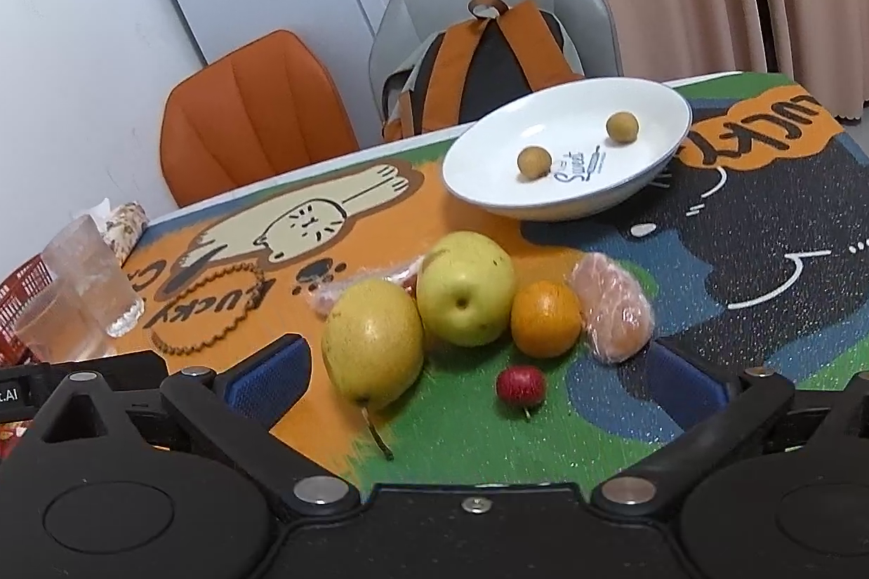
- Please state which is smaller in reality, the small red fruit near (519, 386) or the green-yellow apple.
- The small red fruit.
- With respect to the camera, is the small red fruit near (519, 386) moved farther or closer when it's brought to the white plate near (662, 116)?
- Farther.
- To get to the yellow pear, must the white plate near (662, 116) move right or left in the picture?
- Left.
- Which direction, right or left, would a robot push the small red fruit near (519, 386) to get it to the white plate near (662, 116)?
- Right.
